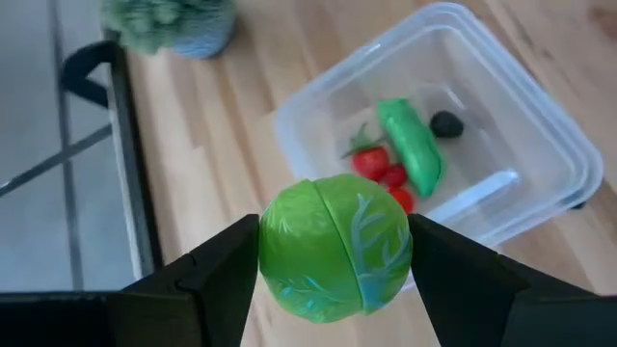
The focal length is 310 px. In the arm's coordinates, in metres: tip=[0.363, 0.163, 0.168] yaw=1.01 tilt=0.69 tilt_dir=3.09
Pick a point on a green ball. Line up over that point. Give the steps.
Green ball: at (335, 236)
Going straight down, the gripper lands at: (339, 230)
Offset right in the picture ≈ 0.004 m
Offset up in the picture ≈ -0.003 m
Picture right, in the arm's axes = (cos(yaw), sin(yaw)) = (cos(1.01), sin(1.01)) = (0.532, 0.847)
Picture up, in the arm's axes = (-sin(yaw), cos(yaw)) = (-0.847, 0.532)
Move = offset right × picture right + offset up × picture up = 0.004 × (0.532, 0.847) + (-0.003) × (-0.847, 0.532) = (0.005, 0.002) m
Target = tip + move = (0.363, 0.163) + (0.005, 0.002) = (0.368, 0.165) m
Distance to move = √(0.005² + 0.002²) = 0.005 m
Already lined up (within 0.02 m)? 0.005 < 0.02, so yes
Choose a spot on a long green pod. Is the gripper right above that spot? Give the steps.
Long green pod: at (410, 134)
Going straight down, the gripper lands at: (339, 230)
Offset right in the picture ≈ 0.018 m
Offset up in the picture ≈ 0.086 m
Picture right, in the arm's axes = (cos(yaw), sin(yaw)) = (cos(1.01), sin(1.01)) = (0.532, 0.847)
Picture up, in the arm's axes = (-sin(yaw), cos(yaw)) = (-0.847, 0.532)
Move = offset right × picture right + offset up × picture up = 0.018 × (0.532, 0.847) + 0.086 × (-0.847, 0.532) = (-0.063, 0.061) m
Target = tip + move = (0.363, 0.163) + (-0.063, 0.061) = (0.300, 0.224) m
Distance to move = √((-0.063)² + 0.061²) = 0.088 m
Lined up (within 0.02 m)? 0.088 ≥ 0.02, so no
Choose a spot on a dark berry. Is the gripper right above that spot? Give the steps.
Dark berry: at (446, 124)
Going straight down, the gripper lands at: (339, 230)
Offset right in the picture ≈ 0.047 m
Offset up in the picture ≈ 0.094 m
Picture right, in the arm's axes = (cos(yaw), sin(yaw)) = (cos(1.01), sin(1.01)) = (0.532, 0.847)
Picture up, in the arm's axes = (-sin(yaw), cos(yaw)) = (-0.847, 0.532)
Move = offset right × picture right + offset up × picture up = 0.047 × (0.532, 0.847) + 0.094 × (-0.847, 0.532) = (-0.055, 0.090) m
Target = tip + move = (0.363, 0.163) + (-0.055, 0.090) = (0.308, 0.253) m
Distance to move = √((-0.055)² + 0.090²) = 0.105 m
Lined up (within 0.02 m)? 0.105 ≥ 0.02, so no
